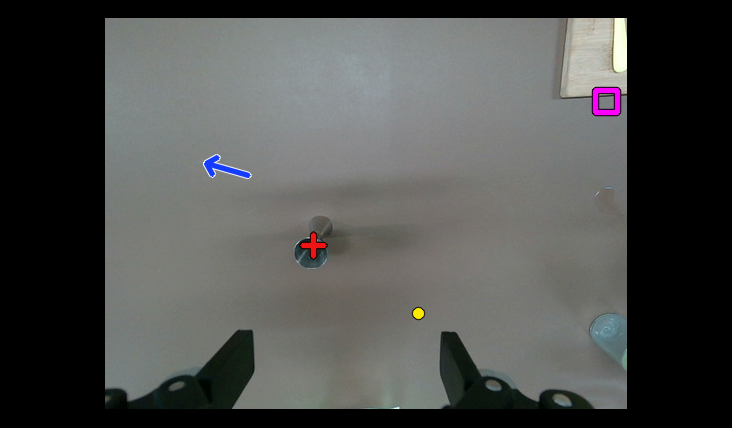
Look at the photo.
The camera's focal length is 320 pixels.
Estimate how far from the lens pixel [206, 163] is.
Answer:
50.6 cm
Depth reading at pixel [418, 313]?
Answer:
60.4 cm
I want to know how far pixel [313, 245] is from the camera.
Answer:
45.2 cm
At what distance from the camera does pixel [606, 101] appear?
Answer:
50.2 cm
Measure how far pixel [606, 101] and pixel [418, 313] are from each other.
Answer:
47.8 cm
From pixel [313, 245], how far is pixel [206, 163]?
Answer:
22.9 cm
